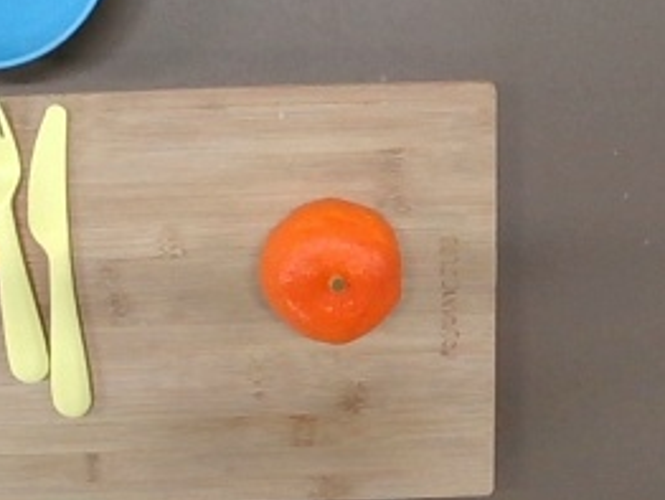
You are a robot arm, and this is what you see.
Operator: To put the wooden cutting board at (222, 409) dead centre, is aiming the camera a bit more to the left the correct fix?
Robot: Yes
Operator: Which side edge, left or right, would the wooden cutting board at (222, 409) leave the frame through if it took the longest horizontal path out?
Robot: Right
